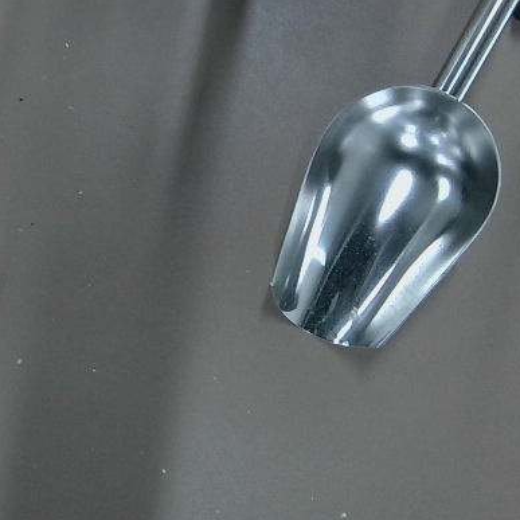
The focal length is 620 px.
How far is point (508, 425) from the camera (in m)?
0.354
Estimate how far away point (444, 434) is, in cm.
35.4
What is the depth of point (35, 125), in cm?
37.7
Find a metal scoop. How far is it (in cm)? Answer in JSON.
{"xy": [398, 194], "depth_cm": 33.8}
